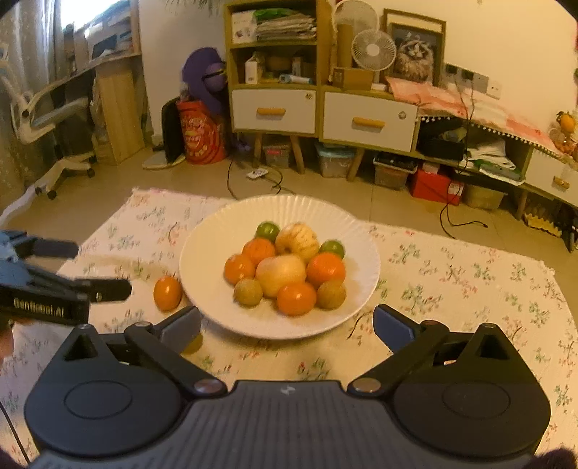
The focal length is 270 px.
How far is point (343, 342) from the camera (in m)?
0.232
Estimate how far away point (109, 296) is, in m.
0.166
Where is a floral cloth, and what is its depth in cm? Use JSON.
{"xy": [458, 284], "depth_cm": 28.0}
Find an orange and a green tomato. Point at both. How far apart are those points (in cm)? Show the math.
Orange: at (326, 267), depth ≈ 25.0 cm
Green tomato: at (334, 246), depth ≈ 27.9 cm
Offset across the image ≈ 2.4 cm
Depth offset = 27.9 - 25.0 = 2.9 cm
Straight-line distance = √(offset across the image² + depth offset²) = √(2.4² + 2.9²) = 3.8 cm
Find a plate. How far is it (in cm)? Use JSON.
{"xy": [221, 235], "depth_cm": 31.7}
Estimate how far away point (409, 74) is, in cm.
91.7
